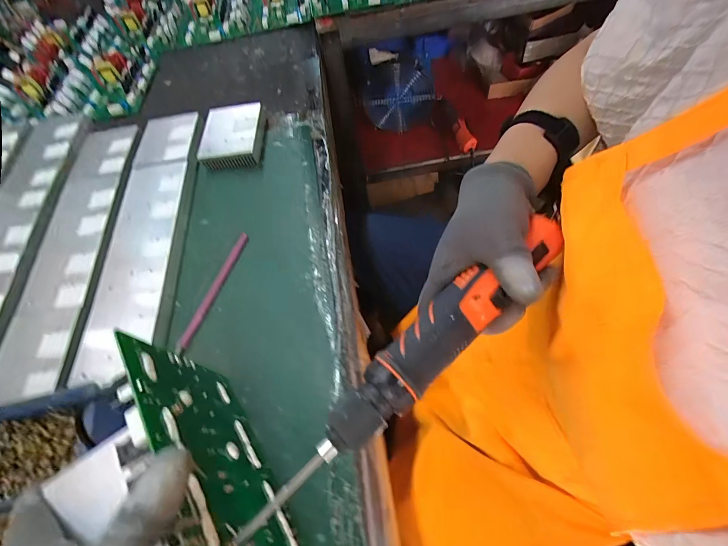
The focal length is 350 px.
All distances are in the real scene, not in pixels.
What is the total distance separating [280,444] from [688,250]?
0.364 meters

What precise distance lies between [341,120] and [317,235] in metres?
0.673

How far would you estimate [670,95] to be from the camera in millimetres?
221

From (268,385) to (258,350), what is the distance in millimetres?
45

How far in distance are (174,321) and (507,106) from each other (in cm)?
117.7

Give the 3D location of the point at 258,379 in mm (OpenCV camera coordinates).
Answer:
(-115, 116, 384)

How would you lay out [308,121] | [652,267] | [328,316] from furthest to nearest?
[308,121], [328,316], [652,267]

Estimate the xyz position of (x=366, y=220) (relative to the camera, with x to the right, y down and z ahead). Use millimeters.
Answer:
(4, -91, 600)

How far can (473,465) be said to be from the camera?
41.8cm

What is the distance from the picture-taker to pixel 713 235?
0.194 m

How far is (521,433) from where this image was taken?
383 mm

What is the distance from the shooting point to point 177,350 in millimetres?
406

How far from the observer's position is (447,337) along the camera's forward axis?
237 mm

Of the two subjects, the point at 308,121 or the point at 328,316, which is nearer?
the point at 328,316

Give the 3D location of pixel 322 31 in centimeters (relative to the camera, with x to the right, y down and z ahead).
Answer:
(-8.3, -48.6, 69.4)

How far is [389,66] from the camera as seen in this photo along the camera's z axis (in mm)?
881

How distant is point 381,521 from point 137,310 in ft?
1.128

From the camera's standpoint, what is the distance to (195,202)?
1.651 ft

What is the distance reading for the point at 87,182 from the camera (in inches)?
20.50

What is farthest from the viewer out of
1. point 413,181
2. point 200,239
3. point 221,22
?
point 413,181

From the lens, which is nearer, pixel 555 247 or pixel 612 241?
pixel 612 241

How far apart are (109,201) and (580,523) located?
2.331 ft

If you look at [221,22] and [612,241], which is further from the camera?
[221,22]
